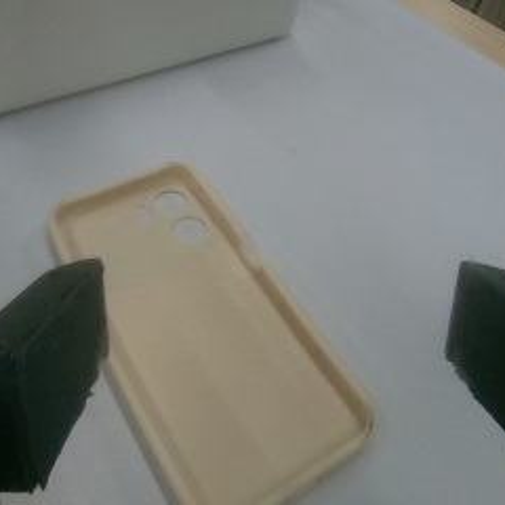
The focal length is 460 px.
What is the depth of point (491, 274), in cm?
8.9
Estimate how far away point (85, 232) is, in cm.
22.8
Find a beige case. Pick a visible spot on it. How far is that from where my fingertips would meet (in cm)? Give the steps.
Where the fingertips would meet: pixel (273, 279), depth ≈ 11.2 cm
Beige case: pixel (245, 402), depth ≈ 18.5 cm
Forward = object depth − fingertip depth = 18.5 − 11.2 = 7.3 cm
Right of the fingertips ≈ -0.6 cm
Down from the fingertips ≈ 5.4 cm
Total distance = √(forward² + right² + down²) = √(7.3² + (-0.6)² + 5.4²) = 9.1 cm
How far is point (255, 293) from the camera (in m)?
0.215
